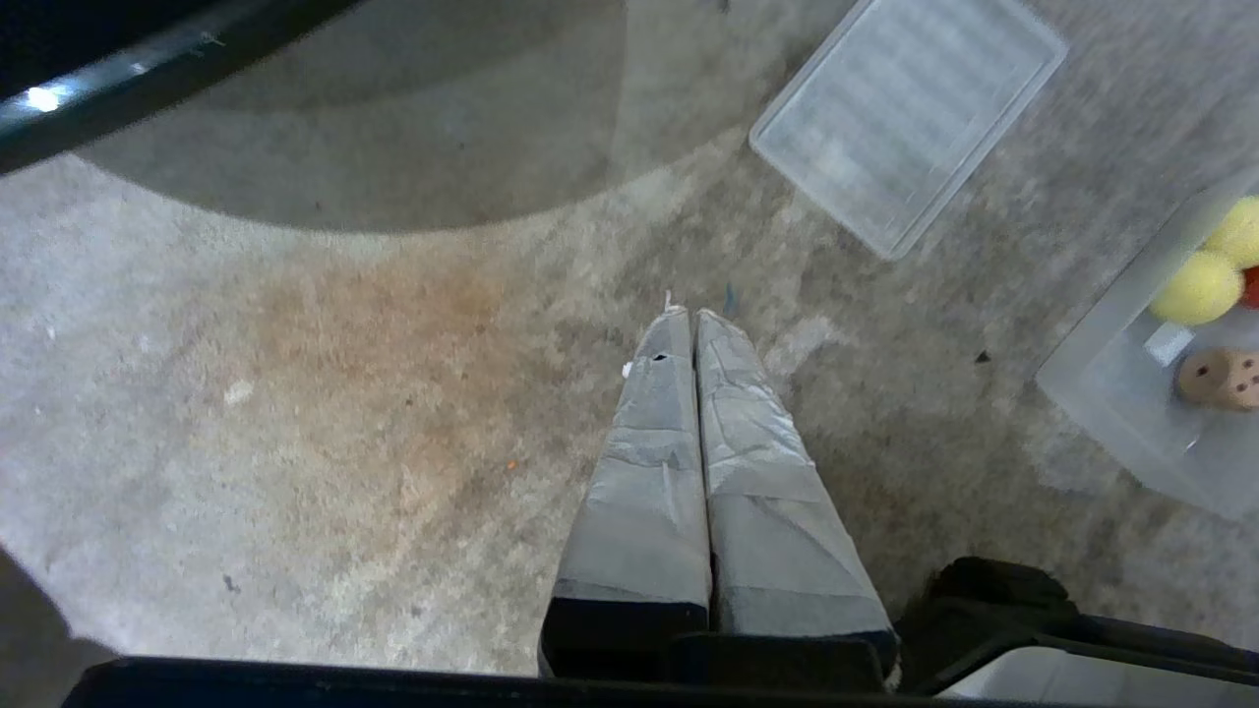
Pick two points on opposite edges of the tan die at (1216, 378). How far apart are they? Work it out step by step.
True size ≈ 5.4 cm
Edges: (1216, 347), (1216, 407)
Apparent size = 407 - 347 = 60 px
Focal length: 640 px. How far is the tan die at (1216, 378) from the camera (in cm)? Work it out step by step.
Distance from the camera = focal length * true size / apparent size = 640 * 5.4 / 60 = 57.6 cm
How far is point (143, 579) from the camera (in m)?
0.570
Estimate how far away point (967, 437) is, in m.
0.597
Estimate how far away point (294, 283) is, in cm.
57.9
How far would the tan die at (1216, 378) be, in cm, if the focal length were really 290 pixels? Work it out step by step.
Distance from the camera = focal length * true size / apparent size = 290 * 5.4 / 60 = 26.1 cm
